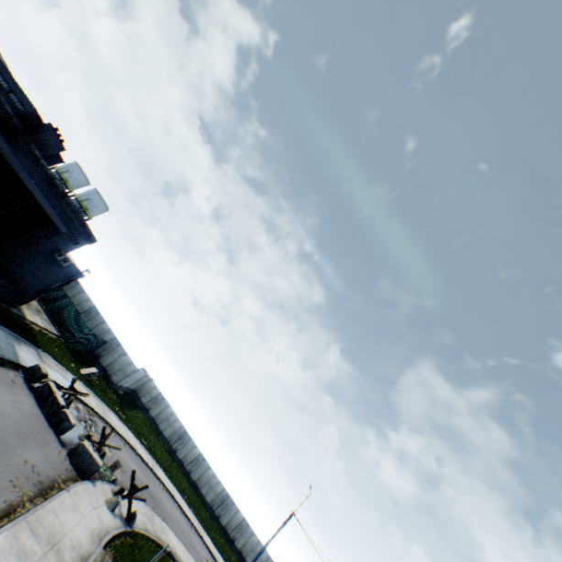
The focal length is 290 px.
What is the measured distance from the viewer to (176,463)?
41720 mm

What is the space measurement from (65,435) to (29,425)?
347cm

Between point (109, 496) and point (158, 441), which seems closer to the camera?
point (109, 496)

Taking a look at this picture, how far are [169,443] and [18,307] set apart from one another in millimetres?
30666

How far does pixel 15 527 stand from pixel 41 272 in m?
18.1

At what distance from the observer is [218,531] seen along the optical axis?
38983 mm

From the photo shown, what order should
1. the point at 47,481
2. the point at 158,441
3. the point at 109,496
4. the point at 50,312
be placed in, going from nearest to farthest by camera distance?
the point at 47,481 → the point at 109,496 → the point at 50,312 → the point at 158,441

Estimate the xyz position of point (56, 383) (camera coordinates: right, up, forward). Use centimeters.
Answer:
(-1552, -713, 2051)

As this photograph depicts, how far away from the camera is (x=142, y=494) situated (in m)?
22.5

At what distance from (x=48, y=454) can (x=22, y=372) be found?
568 centimetres

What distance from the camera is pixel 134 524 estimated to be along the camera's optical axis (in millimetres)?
17393

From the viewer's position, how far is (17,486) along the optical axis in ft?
36.0

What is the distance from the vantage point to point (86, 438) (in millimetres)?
18651

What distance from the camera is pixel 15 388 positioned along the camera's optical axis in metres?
15.3

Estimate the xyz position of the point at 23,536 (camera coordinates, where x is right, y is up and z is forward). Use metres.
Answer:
(-8.23, -8.18, 9.45)

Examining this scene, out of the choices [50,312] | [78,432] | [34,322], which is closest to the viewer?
[78,432]

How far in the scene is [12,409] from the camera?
13.9m

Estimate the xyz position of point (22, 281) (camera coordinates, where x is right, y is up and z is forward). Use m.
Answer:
(-18.88, -0.07, 21.79)

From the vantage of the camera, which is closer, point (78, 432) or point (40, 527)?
point (40, 527)

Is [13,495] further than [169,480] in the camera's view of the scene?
No

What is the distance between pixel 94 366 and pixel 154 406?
15328 mm

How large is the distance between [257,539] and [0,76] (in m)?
58.4

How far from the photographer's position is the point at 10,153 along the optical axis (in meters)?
14.8
